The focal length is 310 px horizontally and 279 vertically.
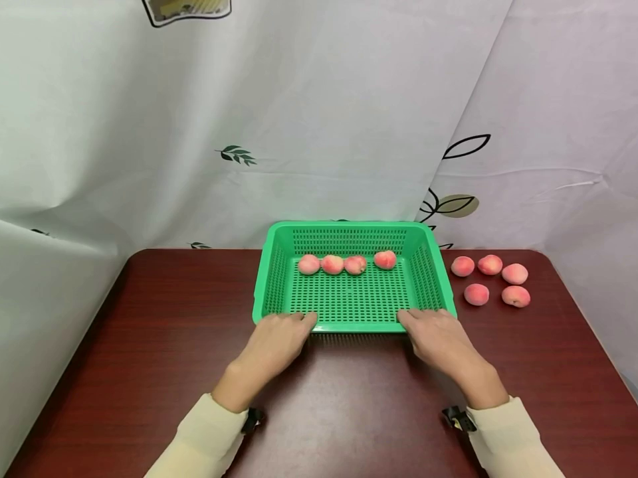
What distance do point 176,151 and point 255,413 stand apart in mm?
467

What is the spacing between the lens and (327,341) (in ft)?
1.938

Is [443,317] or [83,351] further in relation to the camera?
[83,351]

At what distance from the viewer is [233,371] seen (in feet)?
1.375

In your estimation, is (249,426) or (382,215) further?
(382,215)

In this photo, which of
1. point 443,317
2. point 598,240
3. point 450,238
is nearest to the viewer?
point 443,317

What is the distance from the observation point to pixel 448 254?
713 mm

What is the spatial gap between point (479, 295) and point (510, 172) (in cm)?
27.1

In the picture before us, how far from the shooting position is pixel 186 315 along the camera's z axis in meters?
0.632

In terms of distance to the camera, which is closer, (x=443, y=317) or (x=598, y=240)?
(x=443, y=317)

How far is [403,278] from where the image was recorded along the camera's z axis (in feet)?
2.210

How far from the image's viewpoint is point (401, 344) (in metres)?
0.578

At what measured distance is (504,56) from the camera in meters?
0.395

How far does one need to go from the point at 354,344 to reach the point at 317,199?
12.75 inches

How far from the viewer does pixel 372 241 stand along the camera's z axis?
68.7 centimetres

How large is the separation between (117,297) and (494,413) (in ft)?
2.320

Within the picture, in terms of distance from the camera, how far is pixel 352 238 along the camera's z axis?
0.683m

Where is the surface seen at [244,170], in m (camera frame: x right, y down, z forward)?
(-0.134, -0.137, 0.560)

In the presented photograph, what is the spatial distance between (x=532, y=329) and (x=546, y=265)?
195mm

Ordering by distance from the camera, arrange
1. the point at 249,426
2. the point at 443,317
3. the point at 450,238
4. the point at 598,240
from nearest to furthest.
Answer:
the point at 249,426 → the point at 443,317 → the point at 598,240 → the point at 450,238

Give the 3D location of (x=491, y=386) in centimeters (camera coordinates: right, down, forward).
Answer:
(23.0, 21.8, 39.6)

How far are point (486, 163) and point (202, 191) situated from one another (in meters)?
0.531

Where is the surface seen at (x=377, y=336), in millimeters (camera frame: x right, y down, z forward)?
(114, 210, 587)
